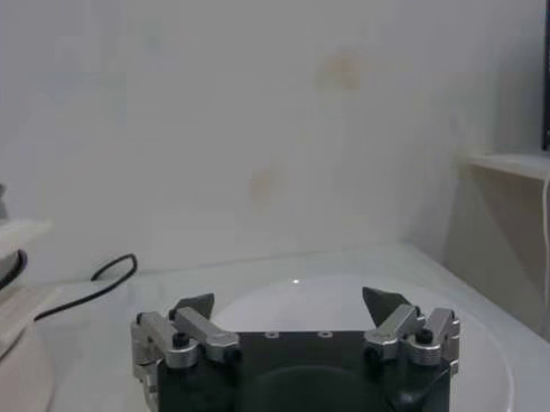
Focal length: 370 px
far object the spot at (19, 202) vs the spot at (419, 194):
the spot at (419, 194)
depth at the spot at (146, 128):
60.2 centimetres
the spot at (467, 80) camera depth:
66.7 centimetres
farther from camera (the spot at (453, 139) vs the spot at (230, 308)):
the spot at (453, 139)
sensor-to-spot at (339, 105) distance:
64.1 centimetres
